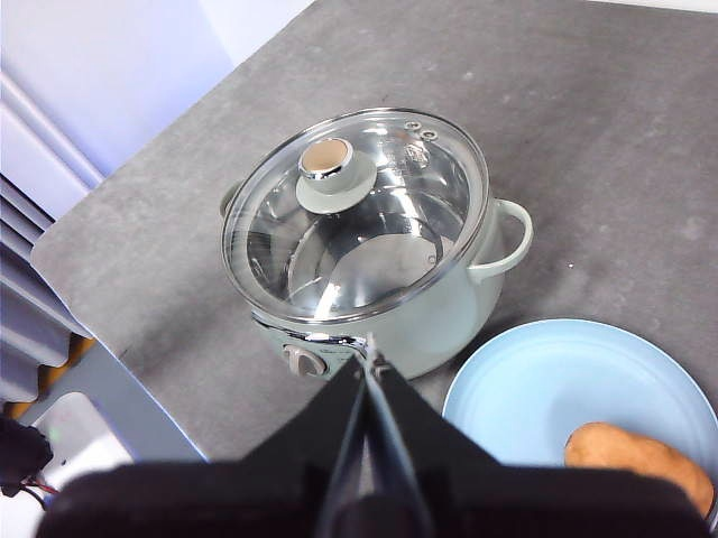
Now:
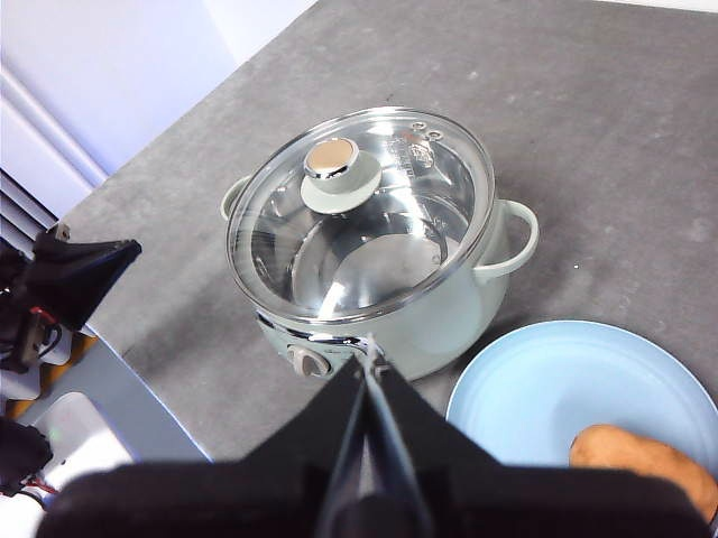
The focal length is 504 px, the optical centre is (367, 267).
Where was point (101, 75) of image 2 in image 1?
[98, 77]
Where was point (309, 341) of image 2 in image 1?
[305, 341]
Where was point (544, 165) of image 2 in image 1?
[539, 164]
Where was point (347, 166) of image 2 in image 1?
[341, 166]
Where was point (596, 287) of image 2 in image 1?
[590, 286]
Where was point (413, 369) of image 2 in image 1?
[409, 368]
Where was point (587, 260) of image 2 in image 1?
[581, 259]
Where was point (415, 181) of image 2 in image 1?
[410, 180]
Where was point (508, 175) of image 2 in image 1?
[503, 175]
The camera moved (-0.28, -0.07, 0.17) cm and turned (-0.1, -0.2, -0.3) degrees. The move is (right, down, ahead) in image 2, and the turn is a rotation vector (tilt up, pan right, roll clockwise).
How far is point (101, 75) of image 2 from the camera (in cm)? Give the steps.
In image 1: (98, 77)
Lens distortion: small
Without the rotation = (98, 77) rotated by (0.1, 0.2, 0.3) degrees = (101, 75)
Parallax in x = 101 - 101 = 0 px, too small to triangulate
Depth by eye: about 130.9 cm
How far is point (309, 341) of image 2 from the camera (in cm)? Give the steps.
In image 1: (305, 341)
Lens distortion: small
Without the rotation = (305, 341) rotated by (0.1, 0.2, 0.3) degrees = (306, 340)
Parallax in x = 306 - 309 = -3 px, too small to triangulate
Depth by eye: about 39.6 cm
